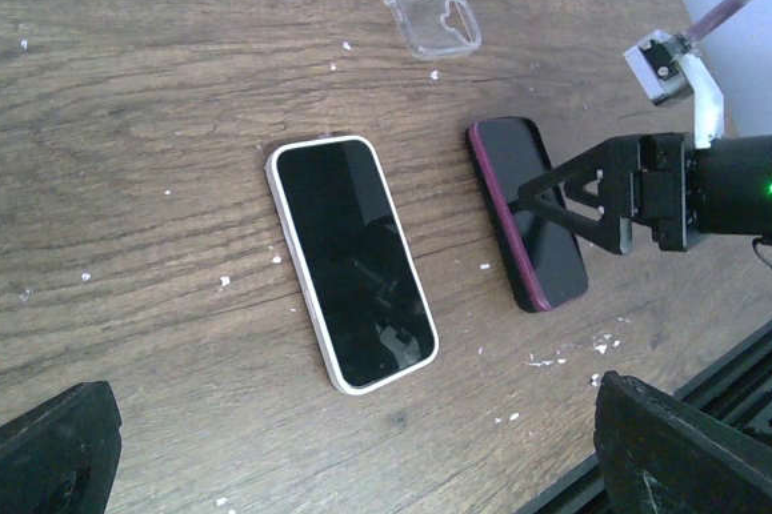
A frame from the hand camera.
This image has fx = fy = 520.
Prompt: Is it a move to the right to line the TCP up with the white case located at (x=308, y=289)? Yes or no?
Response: no

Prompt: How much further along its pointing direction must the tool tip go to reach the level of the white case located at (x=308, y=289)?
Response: About 18.0 cm, forward only.

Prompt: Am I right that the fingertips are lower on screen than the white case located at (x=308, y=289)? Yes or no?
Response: Yes.

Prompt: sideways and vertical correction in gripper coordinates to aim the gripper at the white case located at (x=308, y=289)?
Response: Shift 2.6 cm left and 8.8 cm down.

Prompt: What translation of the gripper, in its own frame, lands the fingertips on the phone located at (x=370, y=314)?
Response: The gripper should go 0.9 cm right, 11.0 cm down and 18.6 cm forward.

